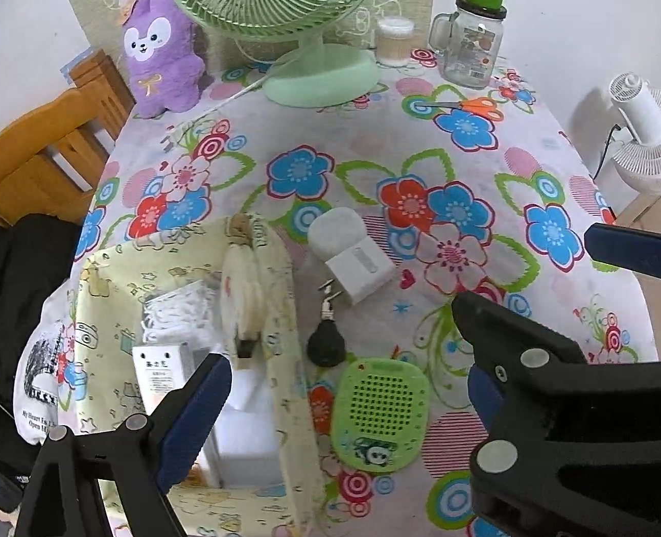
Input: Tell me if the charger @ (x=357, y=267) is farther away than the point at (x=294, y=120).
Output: No
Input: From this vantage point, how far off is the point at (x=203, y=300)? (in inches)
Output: 9.1 in
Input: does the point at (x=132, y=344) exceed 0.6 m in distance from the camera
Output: No
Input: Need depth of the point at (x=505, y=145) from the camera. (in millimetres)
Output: 332 mm
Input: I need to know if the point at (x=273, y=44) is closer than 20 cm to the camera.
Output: No
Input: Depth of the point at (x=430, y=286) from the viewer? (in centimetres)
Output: 26.8 cm
